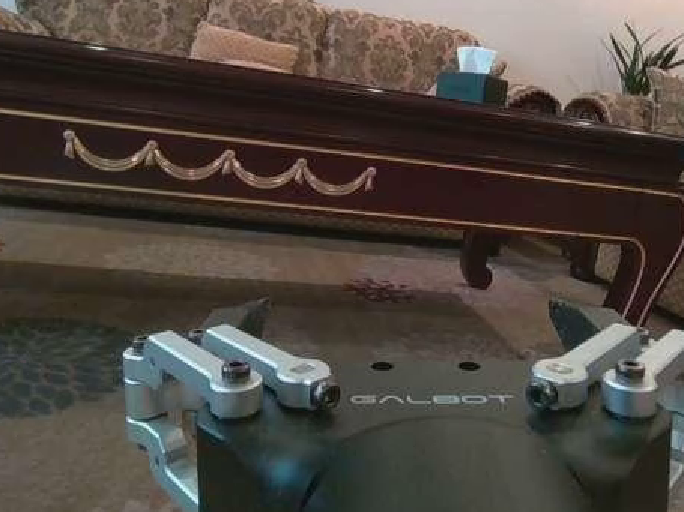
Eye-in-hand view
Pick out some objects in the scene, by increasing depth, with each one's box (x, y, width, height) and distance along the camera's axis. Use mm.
1. dark green tissue box: [436, 72, 72, 33], 1321 mm
2. beige cushion: [189, 21, 110, 51], 2530 mm
3. beige cushion: [319, 9, 159, 84], 2726 mm

